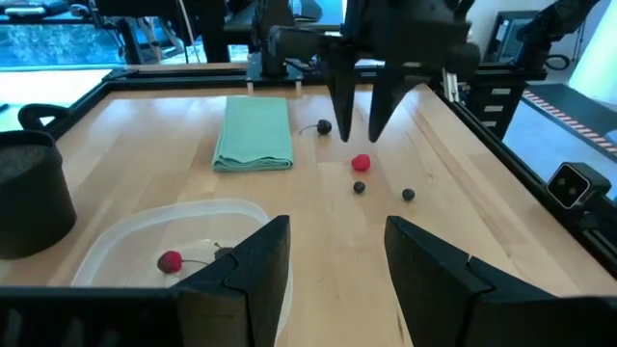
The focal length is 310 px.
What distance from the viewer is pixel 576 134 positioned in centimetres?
225.7

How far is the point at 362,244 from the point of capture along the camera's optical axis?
0.344m

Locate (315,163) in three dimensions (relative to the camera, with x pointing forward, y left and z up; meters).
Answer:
(0.467, -0.007, 0.021)

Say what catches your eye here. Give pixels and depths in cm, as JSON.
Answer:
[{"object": "red berry", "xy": [361, 161], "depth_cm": 44.6}]

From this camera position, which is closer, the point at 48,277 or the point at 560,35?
the point at 48,277

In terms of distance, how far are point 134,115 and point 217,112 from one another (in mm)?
153

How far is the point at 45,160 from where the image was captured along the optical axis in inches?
12.05

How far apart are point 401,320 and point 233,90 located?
1.879ft

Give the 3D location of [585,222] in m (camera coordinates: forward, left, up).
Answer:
(0.358, -0.318, -0.052)

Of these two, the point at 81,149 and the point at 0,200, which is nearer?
the point at 0,200

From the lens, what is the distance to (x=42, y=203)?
0.311 meters

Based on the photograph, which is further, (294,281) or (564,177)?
(564,177)

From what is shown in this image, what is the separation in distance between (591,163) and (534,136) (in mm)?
381

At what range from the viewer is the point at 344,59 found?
0.853ft

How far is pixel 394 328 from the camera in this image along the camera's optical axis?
26.7cm

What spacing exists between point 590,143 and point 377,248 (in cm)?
263.3

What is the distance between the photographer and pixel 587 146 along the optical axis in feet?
6.996

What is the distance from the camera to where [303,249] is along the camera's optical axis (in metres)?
0.336
